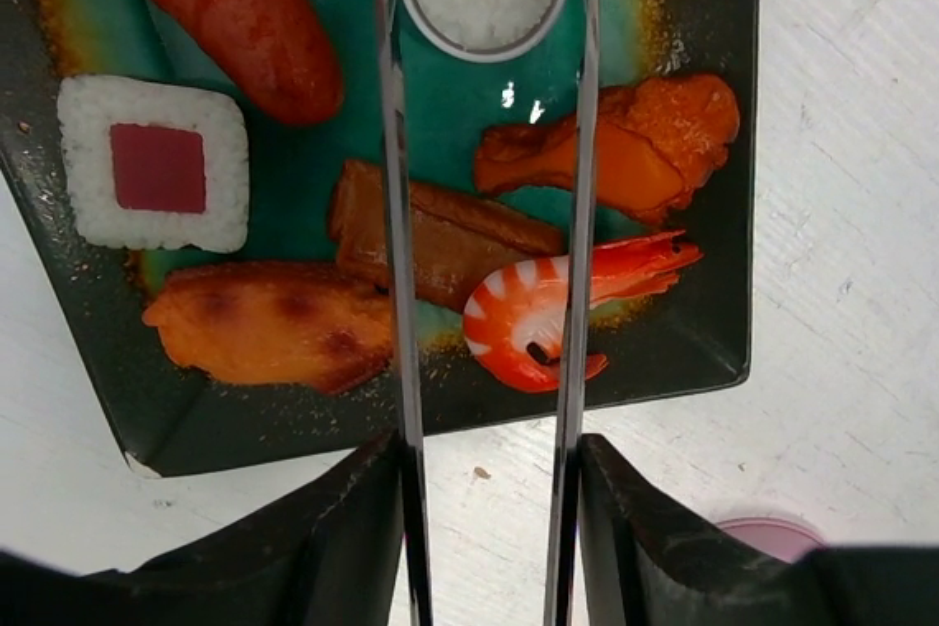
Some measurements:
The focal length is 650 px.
Tell me the along-axis distance from the gripper's tips to the red sausage at pixel (254, 22). [millimetres] Reply in plain English. 80 millimeters or so.
Figure out the distance from the fingertips to the shrimp at pixel (514, 313). [millimetres] Reply in plain English. The fingertips are 53 millimeters from the shrimp at pixel (514, 313).
How should I move, left or right, to get my gripper in line with the red sausage at pixel (254, 22)? Reply in plain English. left
